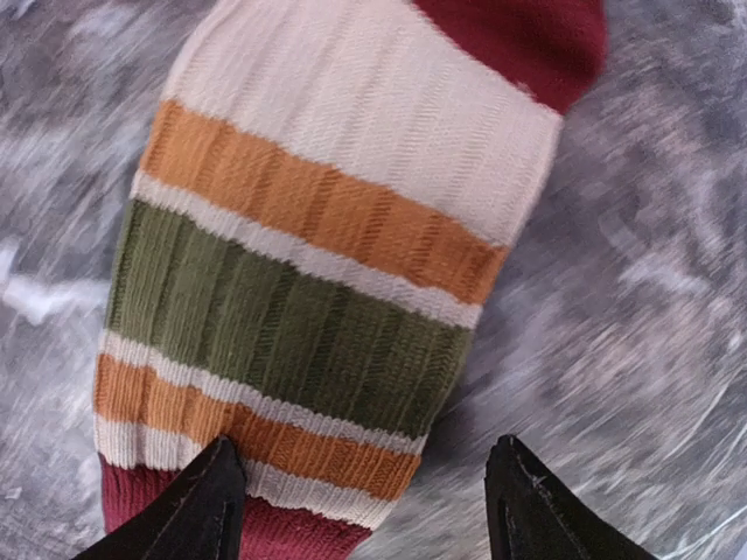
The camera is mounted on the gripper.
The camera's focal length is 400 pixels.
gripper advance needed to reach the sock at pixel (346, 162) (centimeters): 2.3
